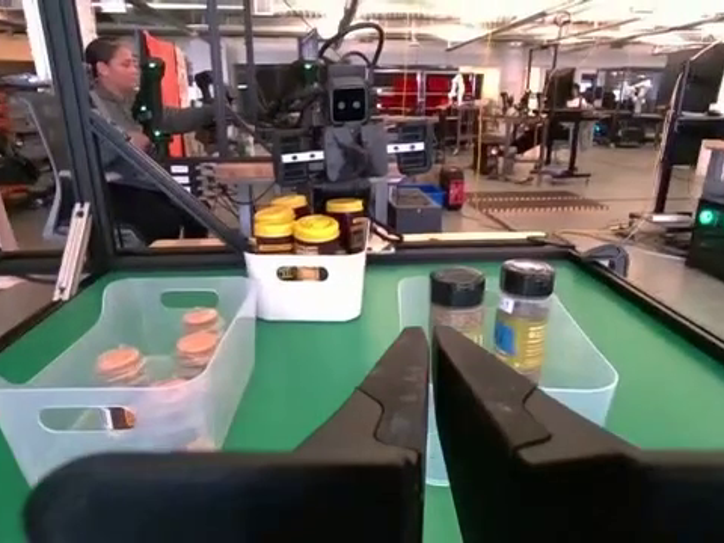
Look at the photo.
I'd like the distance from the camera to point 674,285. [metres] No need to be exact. It's 3.05 m away.
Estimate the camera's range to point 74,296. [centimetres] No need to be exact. Roughly 67 cm.
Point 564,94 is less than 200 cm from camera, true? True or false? False
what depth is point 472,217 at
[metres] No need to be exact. About 4.36 m.
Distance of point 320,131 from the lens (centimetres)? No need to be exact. 58 cm or so.
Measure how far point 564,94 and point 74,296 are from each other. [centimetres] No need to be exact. The distance is about 527 cm.
